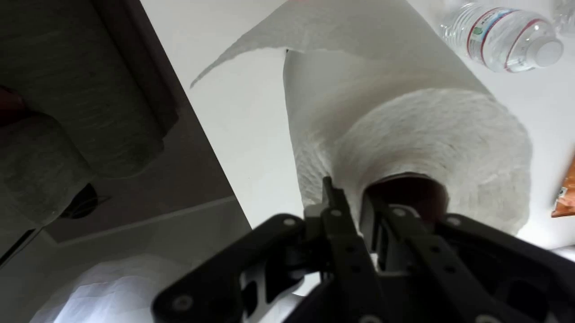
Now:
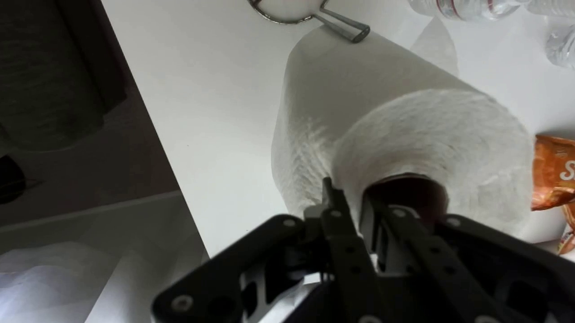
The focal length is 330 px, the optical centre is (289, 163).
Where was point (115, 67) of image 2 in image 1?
[167, 94]
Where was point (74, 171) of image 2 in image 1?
[137, 185]
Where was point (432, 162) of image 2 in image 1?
moved
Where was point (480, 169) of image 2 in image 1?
moved
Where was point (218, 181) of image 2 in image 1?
[277, 204]
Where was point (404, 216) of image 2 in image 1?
on the gripper
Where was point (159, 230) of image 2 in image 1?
[216, 236]
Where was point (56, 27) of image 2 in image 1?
[120, 71]
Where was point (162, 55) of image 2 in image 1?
[225, 107]
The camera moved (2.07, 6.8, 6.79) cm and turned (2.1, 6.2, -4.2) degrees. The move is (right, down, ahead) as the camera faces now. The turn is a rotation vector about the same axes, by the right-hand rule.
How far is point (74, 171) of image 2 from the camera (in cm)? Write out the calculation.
In image 1: (137, 185)
Lens distortion: small
With the camera's turn undone = (137, 185) rotated by (-2.1, -6.2, 4.2) degrees = (89, 186)
Shift in x = 89 - 74 = 15 px
Pixels from centre = 89 - 289 = -200 px
Depth = (focal length * move right - pixels from centre * move ahead) / shift = (330 * 2.07 - (-200) * 6.79) / 15 = (683.1 - (-1358)) / 15 = 2041.1 / 15 = 136.1 cm
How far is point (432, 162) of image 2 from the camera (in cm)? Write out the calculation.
In image 1: it moved, so can't triangulate
Depth ≈ 16.0 cm
